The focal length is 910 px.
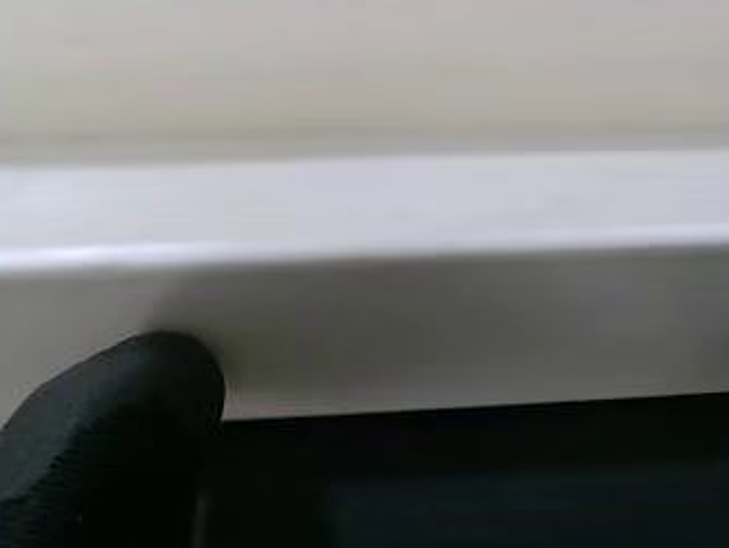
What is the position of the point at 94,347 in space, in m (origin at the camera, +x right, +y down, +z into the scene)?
(-0.028, 0.008, 0.098)

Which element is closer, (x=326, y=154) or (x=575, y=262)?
(x=575, y=262)

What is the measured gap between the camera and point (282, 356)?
10.0 centimetres

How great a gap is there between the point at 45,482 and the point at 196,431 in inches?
0.83

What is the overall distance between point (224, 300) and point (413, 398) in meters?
0.026

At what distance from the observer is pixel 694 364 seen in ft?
0.337

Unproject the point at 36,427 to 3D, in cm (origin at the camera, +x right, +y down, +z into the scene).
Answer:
(-2.7, 1.3, 7.7)

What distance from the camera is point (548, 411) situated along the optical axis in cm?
11.4

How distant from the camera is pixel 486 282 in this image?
3.68 inches

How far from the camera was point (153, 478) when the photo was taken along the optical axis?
0.267 ft

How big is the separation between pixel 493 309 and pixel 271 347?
0.024m

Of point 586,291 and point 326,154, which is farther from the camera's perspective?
point 326,154

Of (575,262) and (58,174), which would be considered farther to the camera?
(58,174)

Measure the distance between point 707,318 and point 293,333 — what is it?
4.6 cm

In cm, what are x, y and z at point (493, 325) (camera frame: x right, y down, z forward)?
(1.4, 0.6, 9.7)

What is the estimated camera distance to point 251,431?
11.0 centimetres

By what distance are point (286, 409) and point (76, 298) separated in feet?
0.091

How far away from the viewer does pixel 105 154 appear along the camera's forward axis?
0.439 feet

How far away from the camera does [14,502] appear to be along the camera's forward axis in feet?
0.223

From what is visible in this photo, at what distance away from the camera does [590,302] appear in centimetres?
9.6

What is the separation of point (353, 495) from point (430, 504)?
0.45 inches
